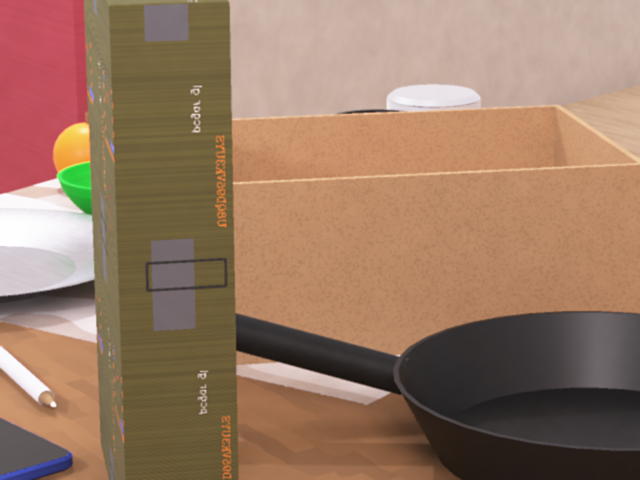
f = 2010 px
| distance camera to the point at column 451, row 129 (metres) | 1.49 |
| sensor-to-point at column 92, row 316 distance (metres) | 1.40 |
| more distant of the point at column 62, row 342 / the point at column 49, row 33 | point at column 49, row 33 |
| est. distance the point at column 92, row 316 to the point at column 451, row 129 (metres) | 0.30 |
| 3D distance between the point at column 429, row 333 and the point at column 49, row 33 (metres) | 1.37 |
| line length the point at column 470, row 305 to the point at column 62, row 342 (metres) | 0.27 |
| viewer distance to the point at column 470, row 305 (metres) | 1.31 |
